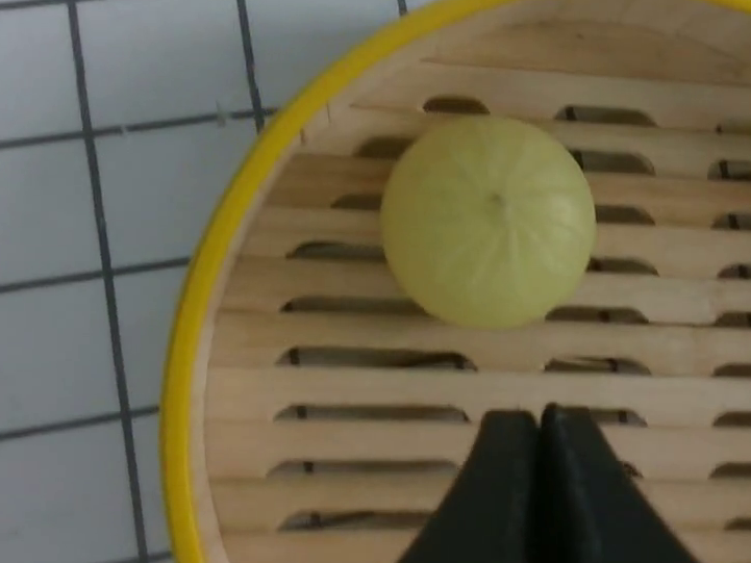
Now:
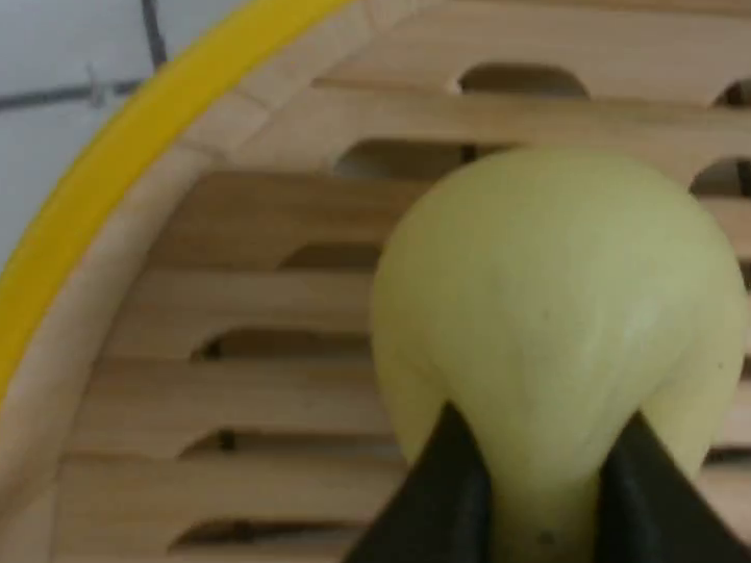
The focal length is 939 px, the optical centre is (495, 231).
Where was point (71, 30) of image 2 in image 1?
[206, 82]
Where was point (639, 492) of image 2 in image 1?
on the gripper
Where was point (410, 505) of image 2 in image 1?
on the gripper
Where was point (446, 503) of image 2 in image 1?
on the gripper
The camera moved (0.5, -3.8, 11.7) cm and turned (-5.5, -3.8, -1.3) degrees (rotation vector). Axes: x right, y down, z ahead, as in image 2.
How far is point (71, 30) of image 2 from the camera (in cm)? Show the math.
In image 1: (206, 82)
Lens distortion: small
Corrected for the turn = (206, 82) rotated by (5.5, 3.8, 1.3) degrees = (272, -14)
Parallax in x = 272 − 71 = 201 px
Pixels from centre = 272 − 495 = -223 px
Depth = (focal length × move right − pixels from centre × move ahead) ÷ parallax = (939 × 0.5 − (-223) × 11.7) ÷ 201 = (469.5 − (-2609.1)) ÷ 201 = 3078.6 ÷ 201 = 15.3 cm
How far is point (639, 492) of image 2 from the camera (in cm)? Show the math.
In image 1: it moves with the camera, so can't triangulate
Estimated depth ≈ 8.4 cm
